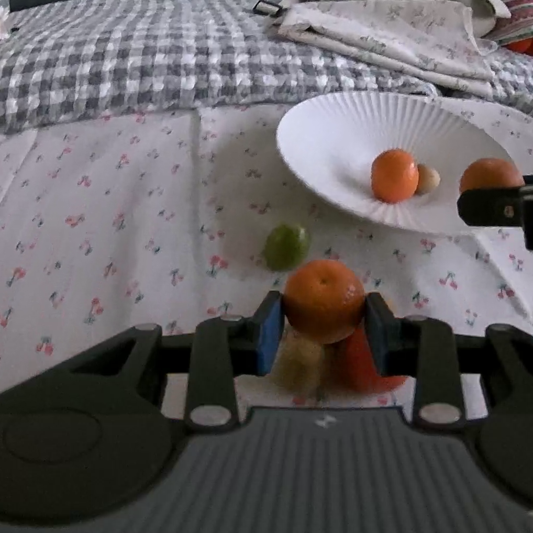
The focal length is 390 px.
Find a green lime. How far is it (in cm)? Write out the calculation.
Position in the image: (286, 246)
Edge pixels: (282, 272), (289, 223)
Span in the image = √((289 - 282)² + (272 - 223)²) = 49 px
Real span ≈ 3.3 cm
Depth = focal length · real span / span in the image = 390 · 3.3 / 49 = 26.3 cm
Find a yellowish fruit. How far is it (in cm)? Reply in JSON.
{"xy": [300, 363], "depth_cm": 18.5}
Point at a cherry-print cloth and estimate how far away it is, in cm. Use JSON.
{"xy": [68, 224], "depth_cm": 25.7}
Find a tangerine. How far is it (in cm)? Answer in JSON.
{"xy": [325, 300], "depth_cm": 14.2}
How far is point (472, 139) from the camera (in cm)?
36.9
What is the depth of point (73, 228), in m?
0.25
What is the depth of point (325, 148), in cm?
34.2
